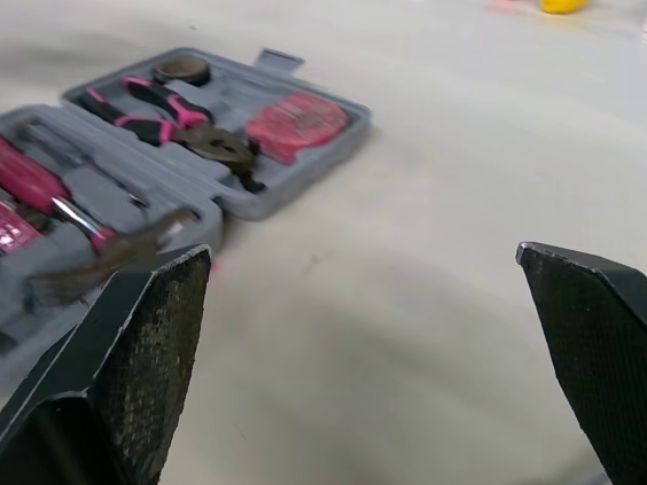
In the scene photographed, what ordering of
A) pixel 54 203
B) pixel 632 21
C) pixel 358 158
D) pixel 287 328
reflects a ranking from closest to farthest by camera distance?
pixel 287 328, pixel 54 203, pixel 358 158, pixel 632 21

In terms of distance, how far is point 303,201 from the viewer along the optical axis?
24.6 cm

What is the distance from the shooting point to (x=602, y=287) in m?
0.07

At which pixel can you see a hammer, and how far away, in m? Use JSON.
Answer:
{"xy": [108, 255], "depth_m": 0.203}

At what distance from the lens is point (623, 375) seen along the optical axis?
0.222 feet

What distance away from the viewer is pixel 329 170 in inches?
10.41

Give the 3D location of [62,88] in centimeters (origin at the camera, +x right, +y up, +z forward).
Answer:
(-20.6, 12.1, 35.0)

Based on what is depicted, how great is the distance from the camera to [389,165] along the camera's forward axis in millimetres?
267

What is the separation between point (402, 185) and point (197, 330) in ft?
0.60

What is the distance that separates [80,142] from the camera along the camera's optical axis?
0.27 metres

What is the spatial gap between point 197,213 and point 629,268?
0.19 meters

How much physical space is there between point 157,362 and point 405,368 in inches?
4.84

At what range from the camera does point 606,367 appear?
0.07 metres

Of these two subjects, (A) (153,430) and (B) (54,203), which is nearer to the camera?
(A) (153,430)

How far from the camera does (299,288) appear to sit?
20.7 centimetres

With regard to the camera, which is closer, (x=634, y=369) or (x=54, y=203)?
(x=634, y=369)

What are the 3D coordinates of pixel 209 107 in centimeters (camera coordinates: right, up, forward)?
(-7.7, 9.1, 30.2)

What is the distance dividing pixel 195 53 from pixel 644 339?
37.3 centimetres
